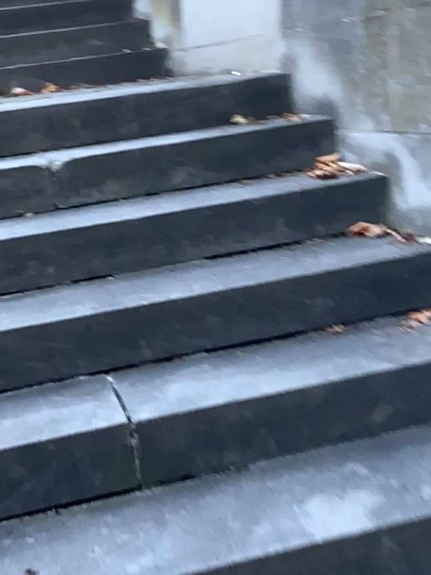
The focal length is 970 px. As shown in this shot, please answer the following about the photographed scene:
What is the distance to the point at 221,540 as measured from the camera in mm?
1750

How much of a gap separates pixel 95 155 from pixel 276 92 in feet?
2.22

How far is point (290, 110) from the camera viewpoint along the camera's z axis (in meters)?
3.09

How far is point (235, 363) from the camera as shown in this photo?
2.18 metres

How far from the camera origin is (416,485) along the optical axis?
6.08ft

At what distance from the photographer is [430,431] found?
206 centimetres

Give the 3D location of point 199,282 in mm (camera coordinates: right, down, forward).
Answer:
(-39, -12, 2324)

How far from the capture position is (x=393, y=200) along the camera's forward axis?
8.70 ft

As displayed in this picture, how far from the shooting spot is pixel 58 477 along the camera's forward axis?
1.90m

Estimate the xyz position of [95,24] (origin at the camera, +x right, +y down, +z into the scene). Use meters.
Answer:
(-0.62, -1.34, 4.90)

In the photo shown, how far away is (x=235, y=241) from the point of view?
2.58 metres

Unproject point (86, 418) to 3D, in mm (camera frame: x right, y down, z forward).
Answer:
(-262, 264, 1963)

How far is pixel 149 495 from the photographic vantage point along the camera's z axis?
194 cm
